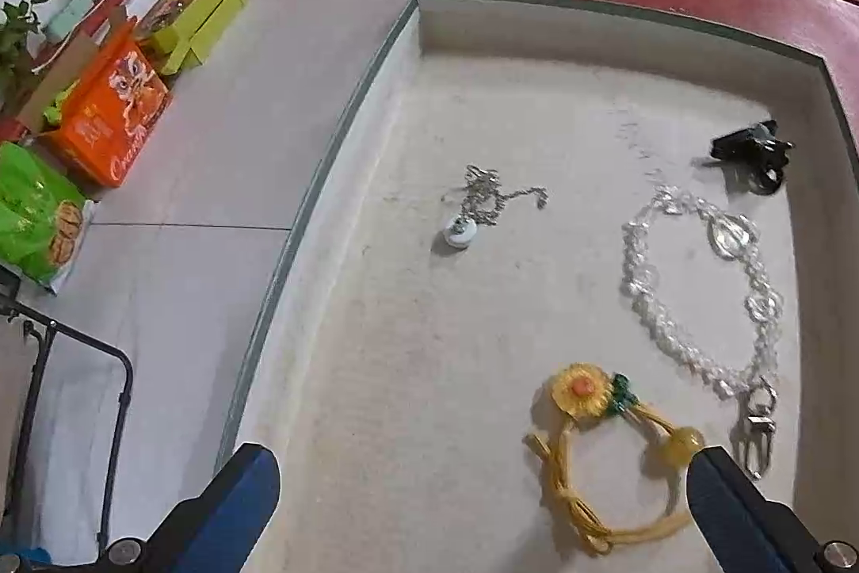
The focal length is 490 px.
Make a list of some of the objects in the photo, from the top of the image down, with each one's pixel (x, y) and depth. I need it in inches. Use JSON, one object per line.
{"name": "orange box", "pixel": [114, 106], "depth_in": 35.6}
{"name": "black hair clip", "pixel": [757, 147], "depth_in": 6.9}
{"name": "silver chain necklace", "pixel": [731, 236], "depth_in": 6.9}
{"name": "yellow flower bracelet", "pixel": [582, 391], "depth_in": 5.9}

